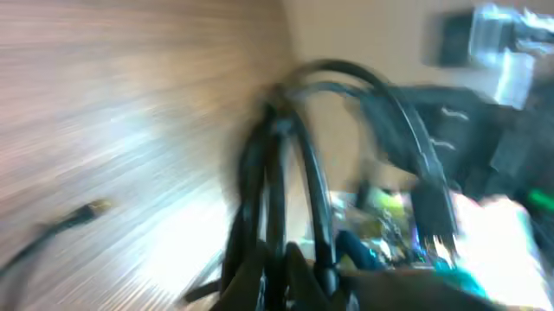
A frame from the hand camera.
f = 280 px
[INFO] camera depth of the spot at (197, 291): 39.5 cm
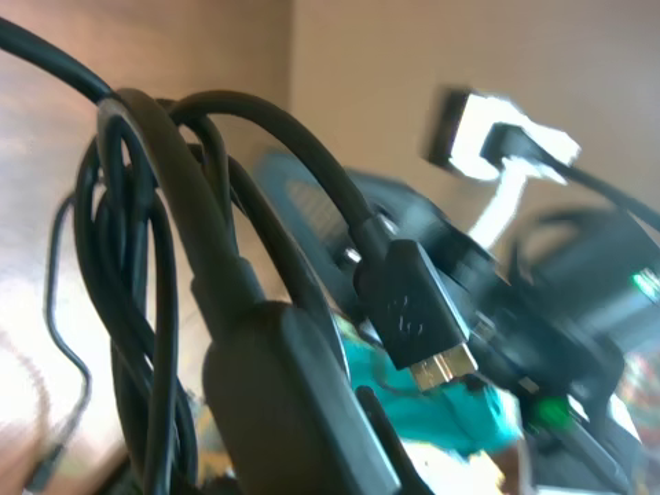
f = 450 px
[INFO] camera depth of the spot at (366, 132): 80.2 cm
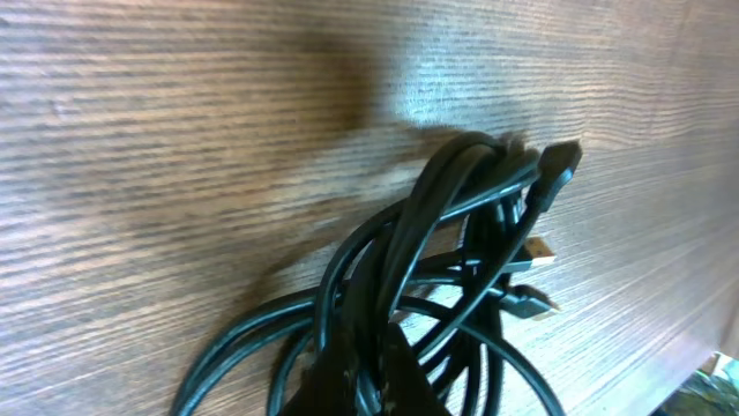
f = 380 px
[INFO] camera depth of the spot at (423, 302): 14.7 cm
